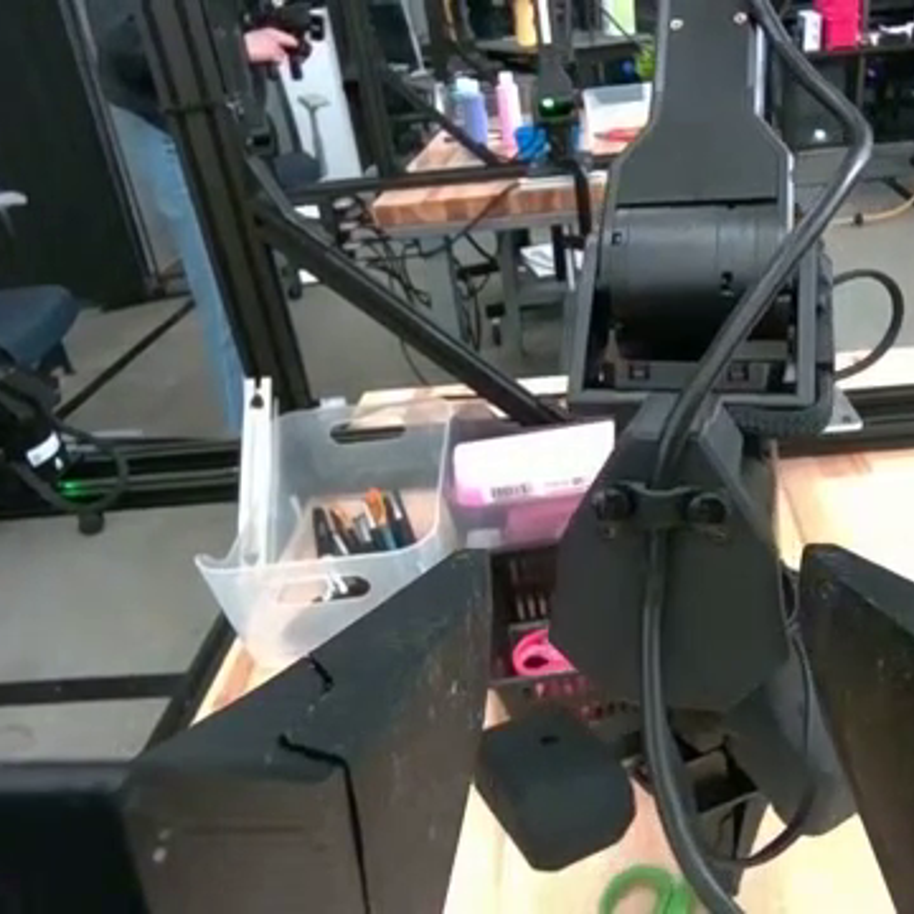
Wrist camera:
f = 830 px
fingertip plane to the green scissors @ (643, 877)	17.9 centimeters
